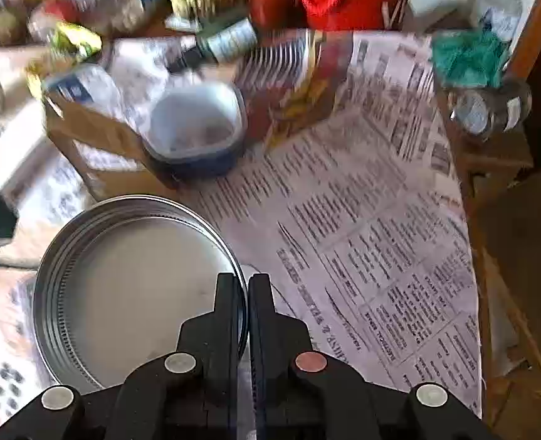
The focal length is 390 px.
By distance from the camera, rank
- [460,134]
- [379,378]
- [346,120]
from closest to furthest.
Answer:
[379,378]
[346,120]
[460,134]

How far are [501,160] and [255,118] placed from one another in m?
0.525

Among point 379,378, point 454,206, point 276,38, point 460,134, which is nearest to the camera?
point 379,378

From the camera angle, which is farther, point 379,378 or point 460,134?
point 460,134

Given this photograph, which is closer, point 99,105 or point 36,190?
point 36,190

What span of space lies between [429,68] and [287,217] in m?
0.201

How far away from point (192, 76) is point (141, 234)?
245mm

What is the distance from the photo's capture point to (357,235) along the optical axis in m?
0.259

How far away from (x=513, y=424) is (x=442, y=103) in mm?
456

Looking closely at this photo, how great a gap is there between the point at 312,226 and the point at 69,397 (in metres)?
0.211

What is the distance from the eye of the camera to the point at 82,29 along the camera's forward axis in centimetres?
34.6

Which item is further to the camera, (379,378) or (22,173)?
(22,173)

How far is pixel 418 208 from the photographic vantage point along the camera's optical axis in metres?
0.267

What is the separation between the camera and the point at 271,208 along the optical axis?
0.889 feet

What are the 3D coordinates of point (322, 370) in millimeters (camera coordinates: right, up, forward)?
(12, -33, 81)

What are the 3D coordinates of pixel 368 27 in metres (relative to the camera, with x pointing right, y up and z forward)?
(0.093, 0.173, 0.314)

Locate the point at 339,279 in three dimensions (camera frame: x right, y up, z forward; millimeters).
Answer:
(45, -38, 244)

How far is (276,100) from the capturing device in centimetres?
32.1

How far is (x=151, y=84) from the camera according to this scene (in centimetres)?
33.6

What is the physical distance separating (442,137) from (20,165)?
1.196 ft

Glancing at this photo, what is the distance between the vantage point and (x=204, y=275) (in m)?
0.138

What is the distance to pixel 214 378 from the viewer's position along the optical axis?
0.265 ft

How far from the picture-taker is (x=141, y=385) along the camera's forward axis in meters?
0.072
